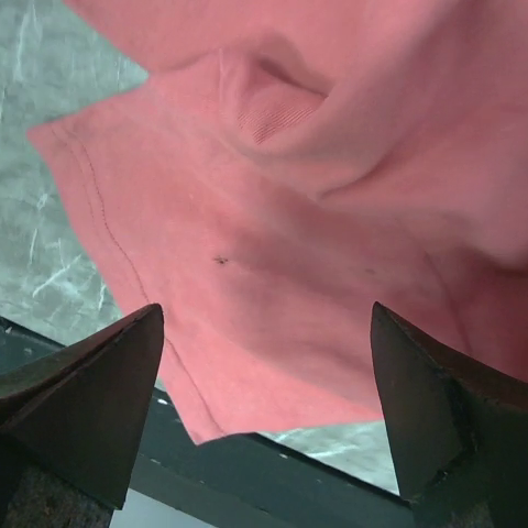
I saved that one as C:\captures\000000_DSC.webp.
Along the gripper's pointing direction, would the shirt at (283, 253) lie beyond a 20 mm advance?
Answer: Yes
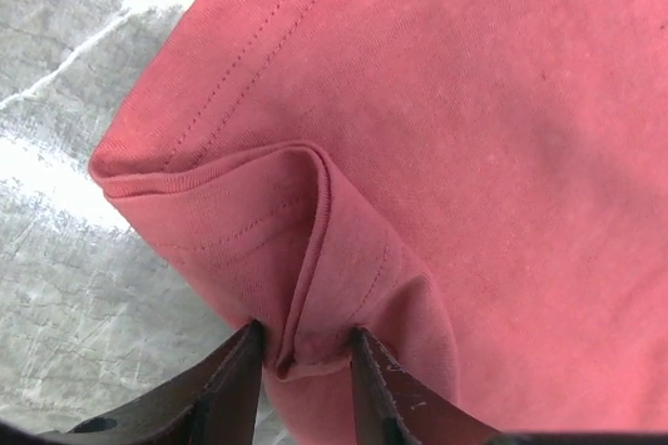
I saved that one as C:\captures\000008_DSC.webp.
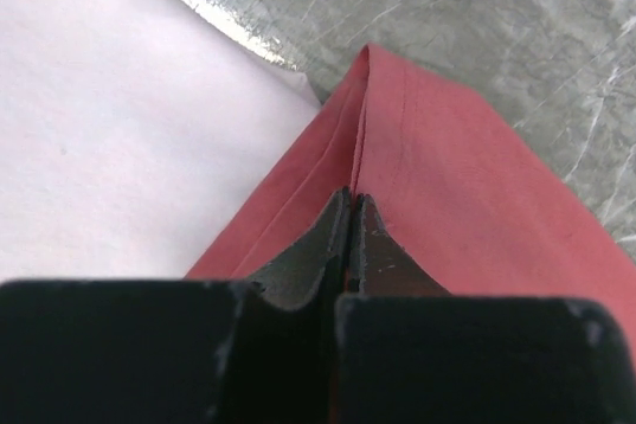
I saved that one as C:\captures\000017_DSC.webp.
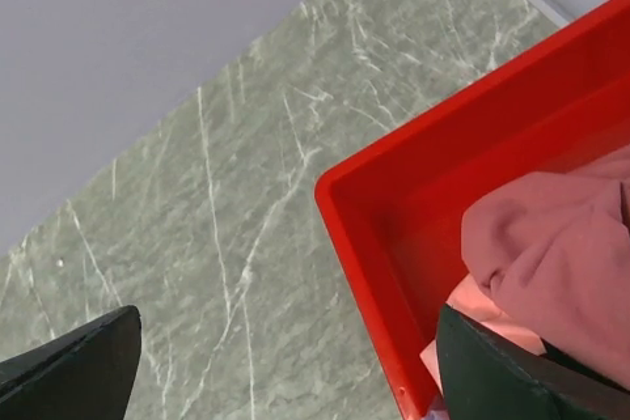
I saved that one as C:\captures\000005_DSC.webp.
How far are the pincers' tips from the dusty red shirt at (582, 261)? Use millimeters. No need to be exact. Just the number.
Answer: 181
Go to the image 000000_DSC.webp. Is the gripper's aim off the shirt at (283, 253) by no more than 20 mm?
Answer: Yes
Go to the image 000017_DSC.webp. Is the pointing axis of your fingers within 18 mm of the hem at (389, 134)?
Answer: No
